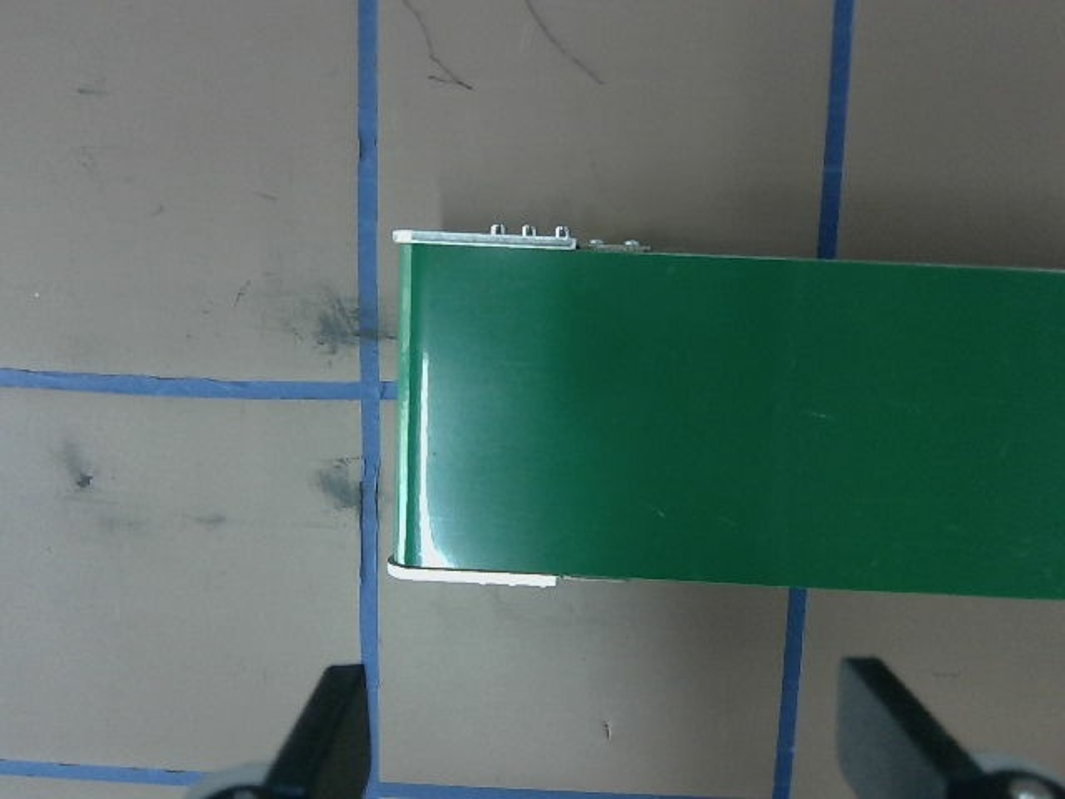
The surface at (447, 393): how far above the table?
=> It's 7.1 centimeters up.
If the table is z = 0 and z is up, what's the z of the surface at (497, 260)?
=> It's 7.1 centimeters up.
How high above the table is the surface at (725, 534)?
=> It's 7.2 centimeters up.
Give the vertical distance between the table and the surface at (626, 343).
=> Its height is 7.0 centimeters.
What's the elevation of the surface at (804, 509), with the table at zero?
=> Its height is 7.1 centimeters.
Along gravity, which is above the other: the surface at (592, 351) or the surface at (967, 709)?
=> The surface at (592, 351) is higher.
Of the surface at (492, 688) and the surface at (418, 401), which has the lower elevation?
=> The surface at (492, 688) is lower.
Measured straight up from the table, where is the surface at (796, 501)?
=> It's 7.1 centimeters up.
